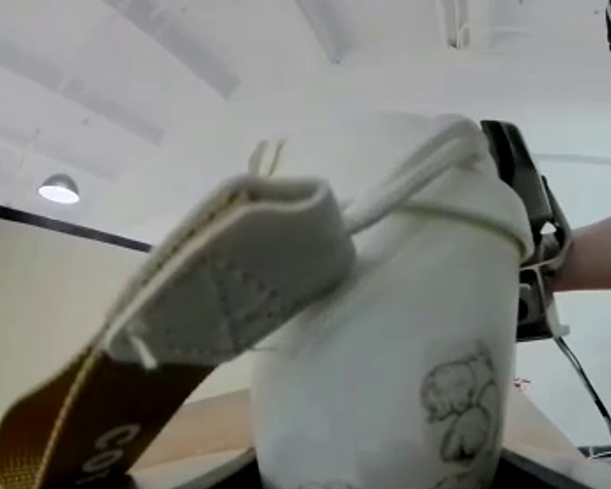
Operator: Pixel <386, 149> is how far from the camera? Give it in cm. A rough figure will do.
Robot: 7 cm
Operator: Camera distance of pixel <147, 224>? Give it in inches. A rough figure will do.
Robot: 150 in
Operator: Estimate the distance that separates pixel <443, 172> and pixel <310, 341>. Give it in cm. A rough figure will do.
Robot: 5 cm
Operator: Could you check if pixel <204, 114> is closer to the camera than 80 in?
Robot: no
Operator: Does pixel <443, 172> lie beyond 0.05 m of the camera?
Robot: yes
